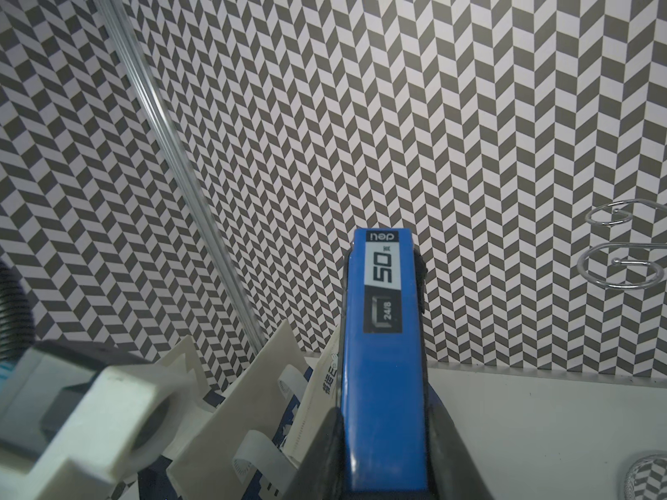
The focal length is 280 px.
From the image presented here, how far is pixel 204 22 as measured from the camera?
52.6cm

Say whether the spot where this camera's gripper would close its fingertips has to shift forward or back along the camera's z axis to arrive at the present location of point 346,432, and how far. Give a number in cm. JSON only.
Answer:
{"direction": "back", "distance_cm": 1.9}

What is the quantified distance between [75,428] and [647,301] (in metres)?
0.619

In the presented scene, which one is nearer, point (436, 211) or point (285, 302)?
point (436, 211)

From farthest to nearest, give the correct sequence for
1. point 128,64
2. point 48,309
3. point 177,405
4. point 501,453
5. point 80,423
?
point 128,64 > point 48,309 > point 501,453 > point 177,405 > point 80,423

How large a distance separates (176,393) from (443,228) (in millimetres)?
451

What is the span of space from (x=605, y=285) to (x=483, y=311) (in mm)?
186

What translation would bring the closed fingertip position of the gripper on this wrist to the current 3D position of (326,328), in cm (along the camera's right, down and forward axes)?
(-2.8, 13.1, 60.9)

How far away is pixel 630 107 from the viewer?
31.1 cm

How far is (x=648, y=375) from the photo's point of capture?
0.399 metres

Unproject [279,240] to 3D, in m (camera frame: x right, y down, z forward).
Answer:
(-0.117, -0.018, 0.659)

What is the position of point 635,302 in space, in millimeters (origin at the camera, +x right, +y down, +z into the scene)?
(464, 75, 378)

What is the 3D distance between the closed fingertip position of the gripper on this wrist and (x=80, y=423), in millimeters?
94

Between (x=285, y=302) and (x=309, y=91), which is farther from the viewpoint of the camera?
(x=285, y=302)

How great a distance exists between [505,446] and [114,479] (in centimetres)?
50.7

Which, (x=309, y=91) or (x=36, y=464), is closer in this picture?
(x=36, y=464)

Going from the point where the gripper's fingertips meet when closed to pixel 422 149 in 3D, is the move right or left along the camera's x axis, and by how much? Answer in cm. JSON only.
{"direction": "right", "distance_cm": 13.0}

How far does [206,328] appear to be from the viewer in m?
0.744

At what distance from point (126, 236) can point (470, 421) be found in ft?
2.392

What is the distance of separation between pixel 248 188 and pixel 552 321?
25.28 inches

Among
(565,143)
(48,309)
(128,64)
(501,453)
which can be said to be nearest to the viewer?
(565,143)

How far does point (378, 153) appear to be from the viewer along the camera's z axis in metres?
0.475

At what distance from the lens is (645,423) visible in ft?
1.173

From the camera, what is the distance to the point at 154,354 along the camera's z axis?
0.634 metres

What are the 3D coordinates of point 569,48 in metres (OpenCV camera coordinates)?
(0.290, -0.232, 0.320)

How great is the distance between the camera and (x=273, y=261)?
27.39 inches

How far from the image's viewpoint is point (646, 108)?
30.5cm
